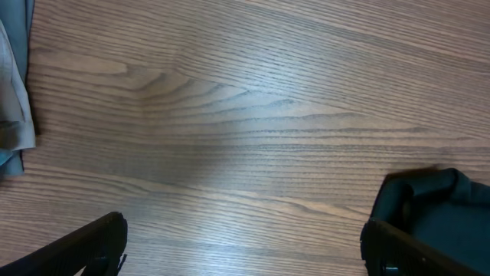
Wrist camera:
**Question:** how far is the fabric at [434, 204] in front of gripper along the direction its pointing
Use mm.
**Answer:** About 163mm.

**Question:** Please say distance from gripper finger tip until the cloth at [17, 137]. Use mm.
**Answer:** About 259mm.

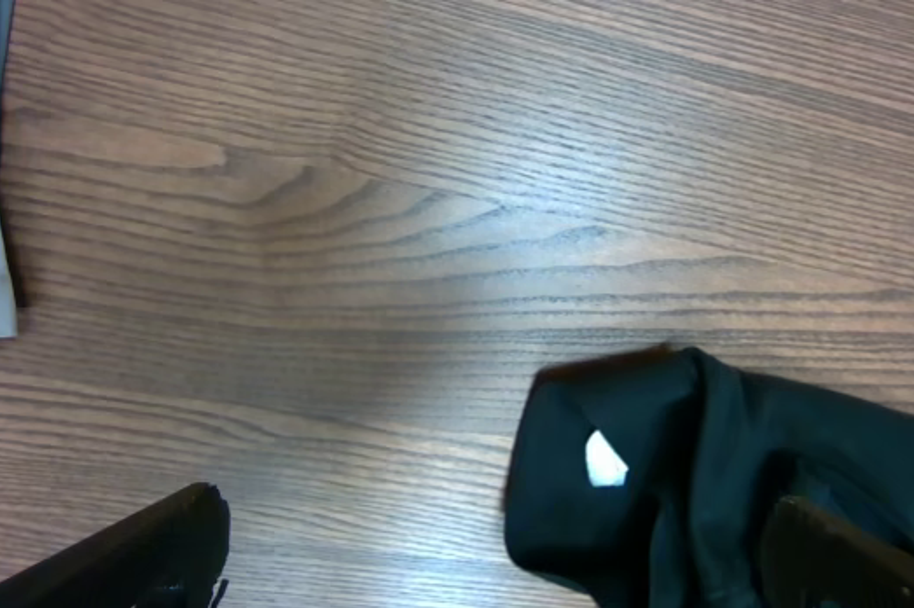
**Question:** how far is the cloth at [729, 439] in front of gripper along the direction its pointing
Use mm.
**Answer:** About 179mm.

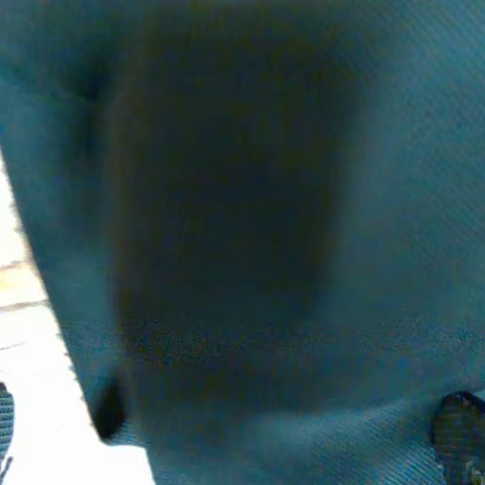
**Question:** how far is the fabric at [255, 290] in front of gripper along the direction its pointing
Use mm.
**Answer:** About 12mm.

